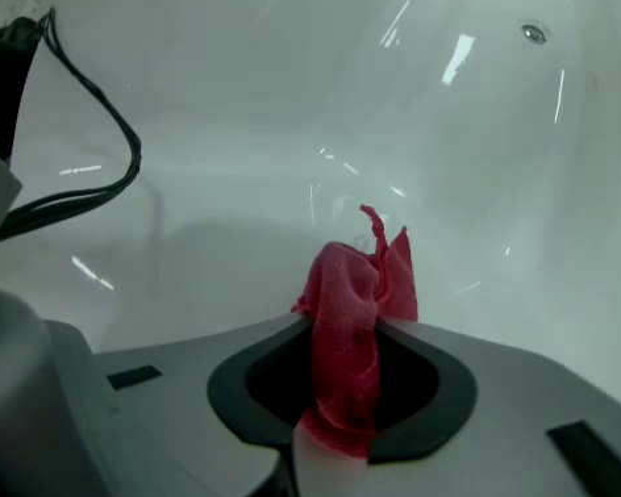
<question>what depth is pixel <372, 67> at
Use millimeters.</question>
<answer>It's about 255 mm away.</answer>
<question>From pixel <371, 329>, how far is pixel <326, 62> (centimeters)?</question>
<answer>Around 39.2 cm.</answer>
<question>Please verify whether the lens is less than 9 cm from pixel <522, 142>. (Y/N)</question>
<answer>N</answer>
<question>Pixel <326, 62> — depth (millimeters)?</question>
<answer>I'd estimate 254 mm.</answer>
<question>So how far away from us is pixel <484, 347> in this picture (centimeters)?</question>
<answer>I'd estimate 5.7 cm.</answer>
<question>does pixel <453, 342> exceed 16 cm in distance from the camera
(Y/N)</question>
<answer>N</answer>
